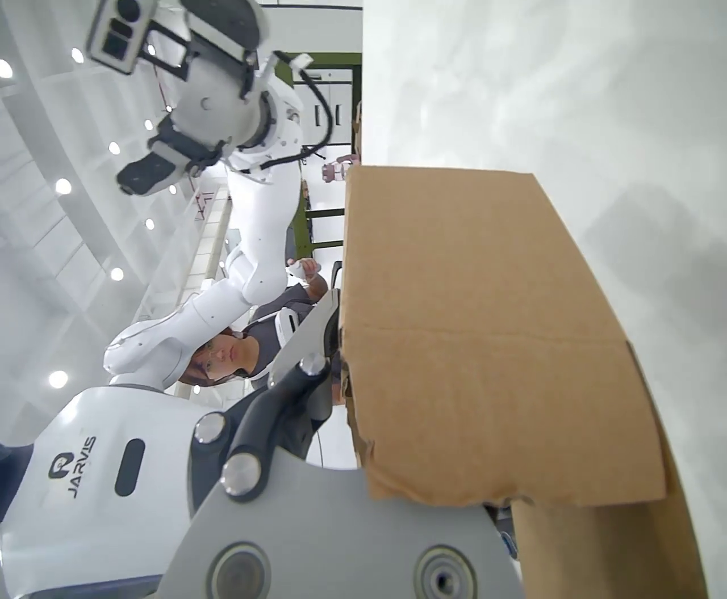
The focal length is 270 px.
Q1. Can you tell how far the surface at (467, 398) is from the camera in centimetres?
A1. Roughly 6.4 centimeters from the viewpoint.

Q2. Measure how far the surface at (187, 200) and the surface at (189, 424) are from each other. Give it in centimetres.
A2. Around 720.1 centimeters.

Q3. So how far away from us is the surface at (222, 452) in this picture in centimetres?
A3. The depth is 6.4 centimeters.

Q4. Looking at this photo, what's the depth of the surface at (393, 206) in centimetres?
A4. Close to 10.4 centimeters.

